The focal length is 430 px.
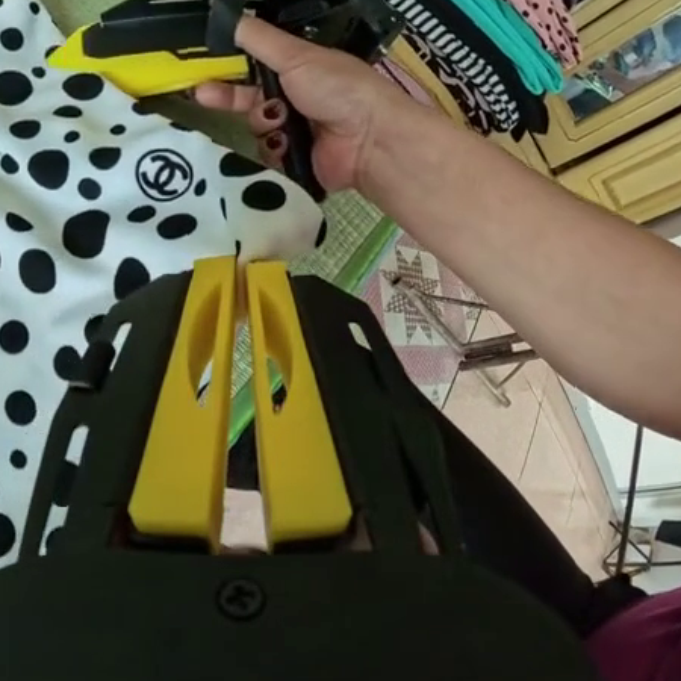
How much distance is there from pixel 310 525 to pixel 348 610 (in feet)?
0.06

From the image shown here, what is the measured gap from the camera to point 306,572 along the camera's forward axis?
0.06 metres

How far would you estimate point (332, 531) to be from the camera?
2.72 inches

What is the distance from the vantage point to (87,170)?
28.4cm

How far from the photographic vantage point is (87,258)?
29.2 cm

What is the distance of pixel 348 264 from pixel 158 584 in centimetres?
50.5

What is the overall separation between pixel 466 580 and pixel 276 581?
0.091 ft

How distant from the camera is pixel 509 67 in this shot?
0.51 m

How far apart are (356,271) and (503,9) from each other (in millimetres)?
430

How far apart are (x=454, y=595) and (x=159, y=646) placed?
41mm

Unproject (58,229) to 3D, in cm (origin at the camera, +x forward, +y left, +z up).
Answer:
(28.1, 22.4, 8.6)

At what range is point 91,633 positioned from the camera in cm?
4.3

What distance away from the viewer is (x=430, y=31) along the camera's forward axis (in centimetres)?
50.9

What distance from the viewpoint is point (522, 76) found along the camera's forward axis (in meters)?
0.51

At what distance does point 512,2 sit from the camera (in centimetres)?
45.4

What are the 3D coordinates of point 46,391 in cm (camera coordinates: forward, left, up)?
(27.7, 22.4, -4.7)

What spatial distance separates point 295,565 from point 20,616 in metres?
0.04

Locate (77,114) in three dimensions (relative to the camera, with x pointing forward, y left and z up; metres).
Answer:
(0.289, 0.226, 0.198)
